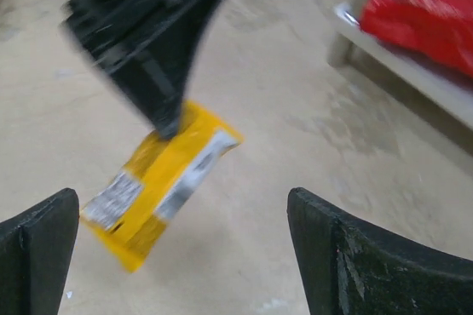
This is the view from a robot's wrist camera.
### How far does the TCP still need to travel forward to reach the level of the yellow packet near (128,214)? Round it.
The fingertips would come level with the yellow packet near (128,214) after a forward move of 5 cm.

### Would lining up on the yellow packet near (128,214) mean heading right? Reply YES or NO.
NO.

